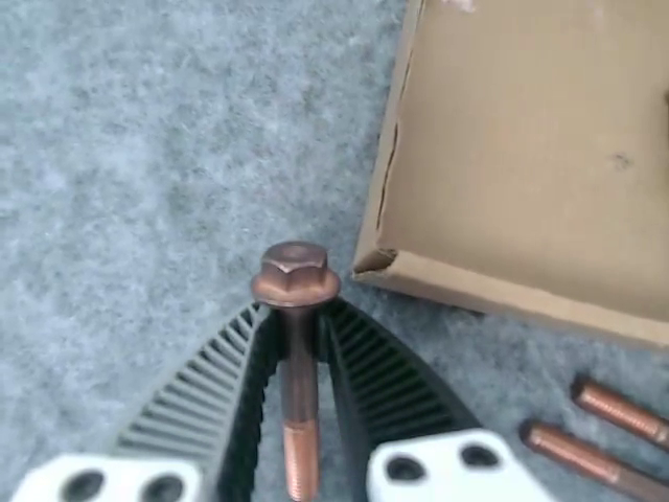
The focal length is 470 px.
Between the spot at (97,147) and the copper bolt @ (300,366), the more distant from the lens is the spot at (97,147).
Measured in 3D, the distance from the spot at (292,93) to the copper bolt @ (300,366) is 10.7 cm.
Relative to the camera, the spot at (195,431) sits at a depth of 8.3 cm.
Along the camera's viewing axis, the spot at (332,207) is 17.6 cm out.
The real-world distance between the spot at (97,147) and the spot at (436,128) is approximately 12.7 cm.
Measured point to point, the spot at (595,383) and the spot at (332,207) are 11.1 cm apart.
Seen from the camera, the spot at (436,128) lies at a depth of 18.4 cm.
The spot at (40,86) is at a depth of 17.5 cm.
